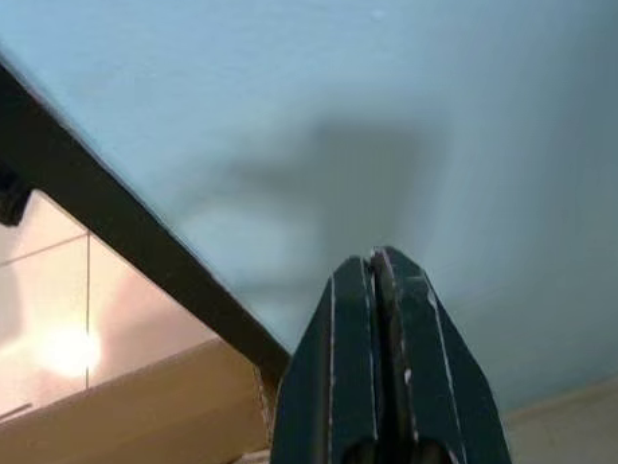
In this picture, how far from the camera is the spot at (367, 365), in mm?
about 75 mm
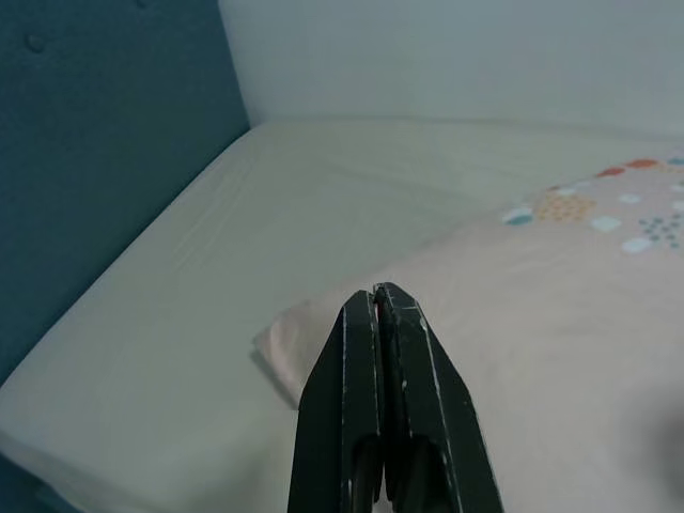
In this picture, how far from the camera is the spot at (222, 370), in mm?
about 529 mm
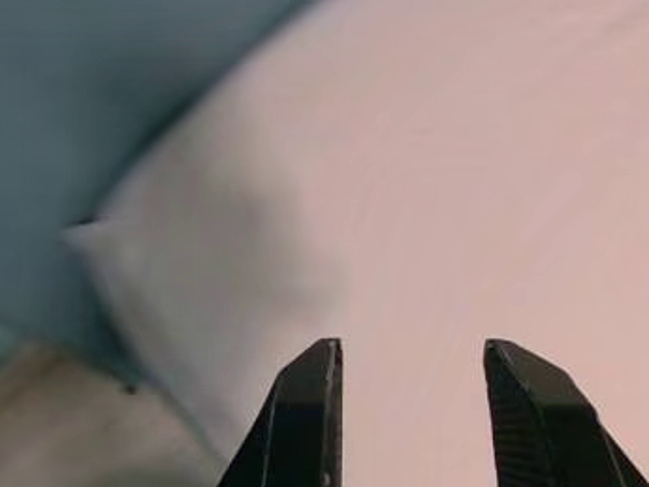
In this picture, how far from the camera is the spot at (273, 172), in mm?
about 347 mm
